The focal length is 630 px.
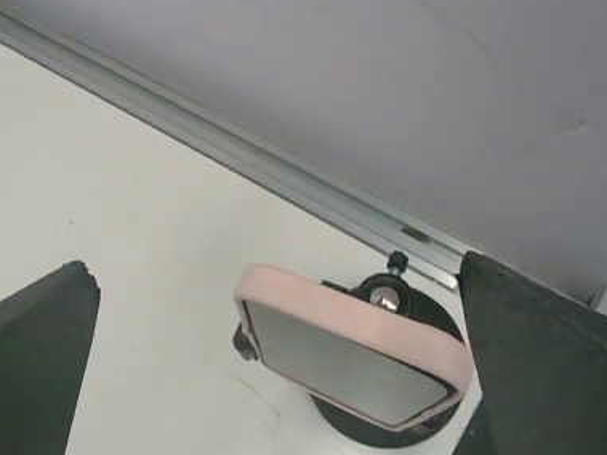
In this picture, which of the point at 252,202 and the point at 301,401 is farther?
the point at 252,202

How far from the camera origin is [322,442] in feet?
1.408

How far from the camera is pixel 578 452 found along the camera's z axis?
9.5cm

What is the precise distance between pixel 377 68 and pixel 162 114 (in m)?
0.270

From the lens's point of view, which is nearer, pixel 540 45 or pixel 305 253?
pixel 540 45

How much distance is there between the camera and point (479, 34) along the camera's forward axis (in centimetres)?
30.3

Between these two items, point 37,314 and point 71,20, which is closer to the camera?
point 37,314

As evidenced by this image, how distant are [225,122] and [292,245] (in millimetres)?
153

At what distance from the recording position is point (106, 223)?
0.515 meters

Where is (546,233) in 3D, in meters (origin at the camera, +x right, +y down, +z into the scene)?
(0.162, 0.003, 0.422)

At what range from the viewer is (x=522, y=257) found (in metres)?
0.469

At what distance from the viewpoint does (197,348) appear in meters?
0.465

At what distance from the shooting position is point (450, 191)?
451mm

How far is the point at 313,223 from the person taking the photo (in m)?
0.494

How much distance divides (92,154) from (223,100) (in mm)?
126

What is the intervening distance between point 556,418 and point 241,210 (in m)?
0.417

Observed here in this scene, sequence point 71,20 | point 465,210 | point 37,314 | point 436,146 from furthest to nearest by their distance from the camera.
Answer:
point 71,20 > point 465,210 > point 436,146 > point 37,314

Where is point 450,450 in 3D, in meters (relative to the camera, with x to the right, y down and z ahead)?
(0.096, 0.146, 0.419)

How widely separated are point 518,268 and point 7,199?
16.97 inches

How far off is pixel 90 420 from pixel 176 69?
0.982ft

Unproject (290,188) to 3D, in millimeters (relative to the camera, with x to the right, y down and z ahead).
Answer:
(-11, -34, 531)

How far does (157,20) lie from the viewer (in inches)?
19.34

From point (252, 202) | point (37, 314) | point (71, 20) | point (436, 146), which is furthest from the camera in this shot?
point (71, 20)
